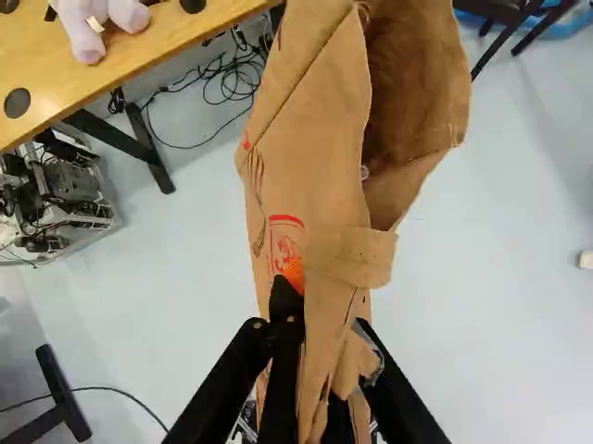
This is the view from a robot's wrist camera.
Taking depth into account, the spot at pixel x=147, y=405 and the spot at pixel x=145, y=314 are 0.5 m apart.
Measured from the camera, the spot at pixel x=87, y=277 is 1.2 m away.
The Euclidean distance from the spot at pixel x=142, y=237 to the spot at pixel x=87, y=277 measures 0.4 m.
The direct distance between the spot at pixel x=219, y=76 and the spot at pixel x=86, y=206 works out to 1.0 m.
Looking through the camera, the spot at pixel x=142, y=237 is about 1.2 m away.
